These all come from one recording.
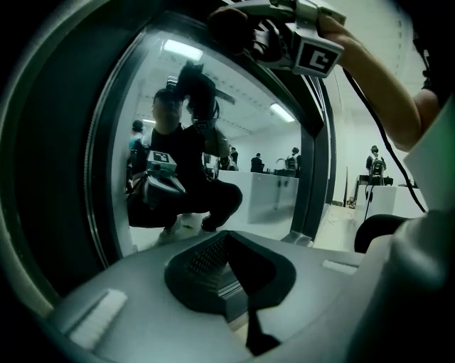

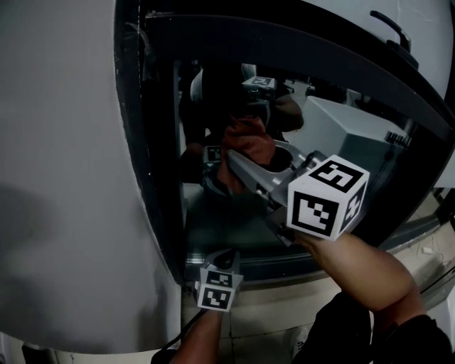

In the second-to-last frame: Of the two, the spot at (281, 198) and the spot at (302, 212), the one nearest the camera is the spot at (302, 212).
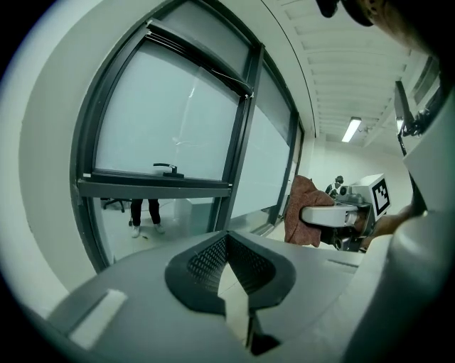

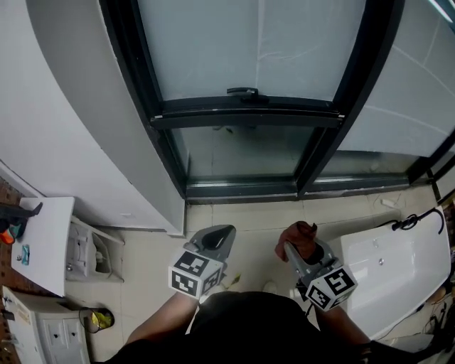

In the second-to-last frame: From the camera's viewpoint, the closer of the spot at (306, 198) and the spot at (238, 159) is the spot at (306, 198).
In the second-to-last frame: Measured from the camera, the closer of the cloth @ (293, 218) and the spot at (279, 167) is the cloth @ (293, 218).
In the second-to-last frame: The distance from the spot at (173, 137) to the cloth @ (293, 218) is 0.637 m.
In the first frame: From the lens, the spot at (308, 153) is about 0.619 m away.
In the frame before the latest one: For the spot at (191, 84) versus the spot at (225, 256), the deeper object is the spot at (191, 84).
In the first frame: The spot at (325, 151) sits 0.532 m from the camera.
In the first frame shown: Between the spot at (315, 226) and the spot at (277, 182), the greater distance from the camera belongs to the spot at (277, 182).
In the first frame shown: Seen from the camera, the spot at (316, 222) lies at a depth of 0.575 m.
